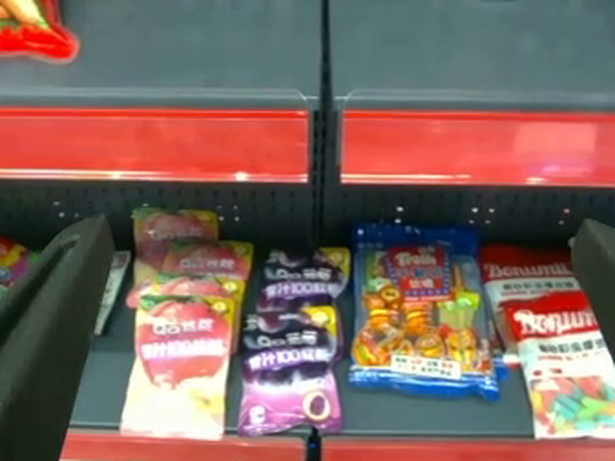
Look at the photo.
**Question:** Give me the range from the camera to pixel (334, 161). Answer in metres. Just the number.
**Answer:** 0.353

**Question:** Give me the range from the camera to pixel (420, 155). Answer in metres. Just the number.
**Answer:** 0.340

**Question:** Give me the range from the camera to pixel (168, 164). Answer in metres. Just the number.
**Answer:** 0.346

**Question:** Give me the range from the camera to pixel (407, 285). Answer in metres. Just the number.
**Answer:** 0.712

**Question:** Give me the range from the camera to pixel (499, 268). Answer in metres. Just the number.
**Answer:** 0.759

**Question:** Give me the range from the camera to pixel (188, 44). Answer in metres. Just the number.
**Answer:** 0.386

